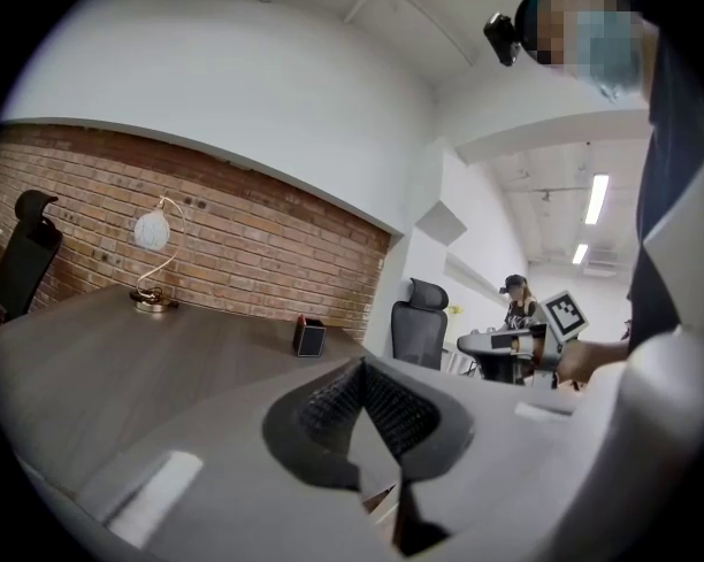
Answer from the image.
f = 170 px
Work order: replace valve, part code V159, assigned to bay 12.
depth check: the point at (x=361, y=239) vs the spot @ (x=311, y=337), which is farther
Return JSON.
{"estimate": "point at (x=361, y=239)"}
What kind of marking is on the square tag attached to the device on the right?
It has a black and white square-block pattern, like a printed marker code.
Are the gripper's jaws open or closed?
The gripper looks closed, with the tips of its jaws meeting.
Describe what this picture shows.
A gripper with dark jaws is held over a grey table with a lamp and a small dark container on it, in a room with a brick wall, office chairs and people on the right.
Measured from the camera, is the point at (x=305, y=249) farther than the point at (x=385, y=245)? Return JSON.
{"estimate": false}
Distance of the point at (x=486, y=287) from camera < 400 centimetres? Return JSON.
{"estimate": true}
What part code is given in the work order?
The part code is V159.
